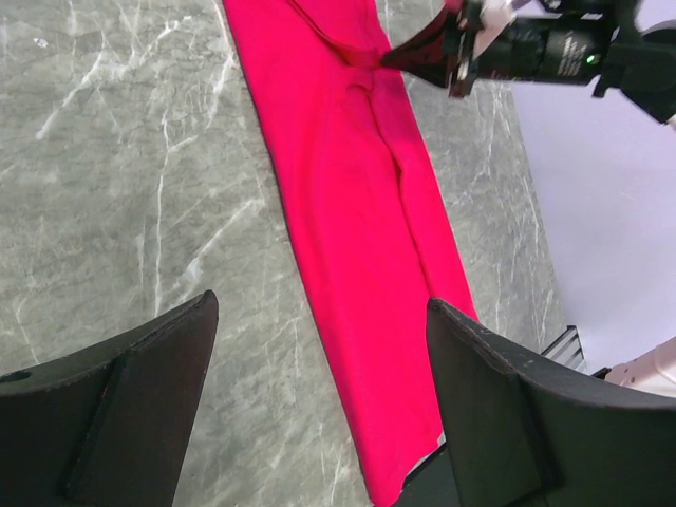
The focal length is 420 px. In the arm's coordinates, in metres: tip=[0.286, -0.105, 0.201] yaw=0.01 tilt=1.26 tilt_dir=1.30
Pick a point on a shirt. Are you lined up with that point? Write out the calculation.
Shirt: pixel (322, 304)
Going straight down, the gripper lands at: (148, 334)
Gap right in the image: about 0.154 m
Gap up in the image: about 0.039 m
Image right, in the arm's axes = (cos(yaw), sin(yaw)) = (cos(0.01), sin(0.01)) = (1.000, 0.010)
Image up, in the arm's axes = (-sin(yaw), cos(yaw)) = (-0.010, 1.000)
Move = gap right * image right + gap up * image up = 0.154 * (1.000, 0.010) + 0.039 * (-0.010, 1.000) = (0.154, 0.041) m
New position = tip + move = (0.286, -0.105) + (0.154, 0.041) = (0.440, -0.064) m
Distance to move = sqrt(0.154^2 + 0.041^2) = 0.159 m
Lined up (within 0.02 m)? 0.159 >= 0.02, so no
